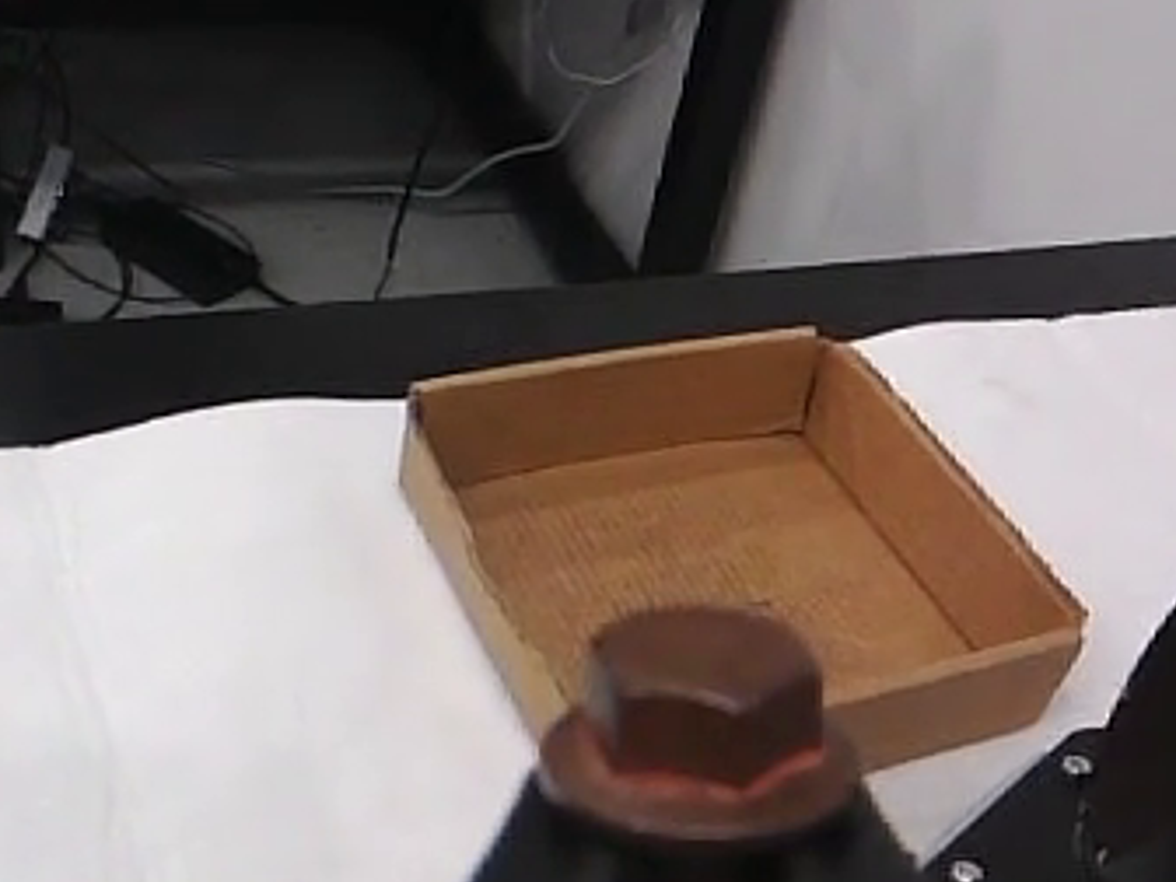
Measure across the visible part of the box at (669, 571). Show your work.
Actual size ≈ 17.3 cm
Edges: (461, 599), (1017, 525)
Size in pixels = sqrt((1017 - 461)^2 + (599 - 525)^2) = 561 px
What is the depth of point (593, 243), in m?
1.937
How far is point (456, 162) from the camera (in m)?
2.102
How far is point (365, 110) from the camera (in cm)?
215.3
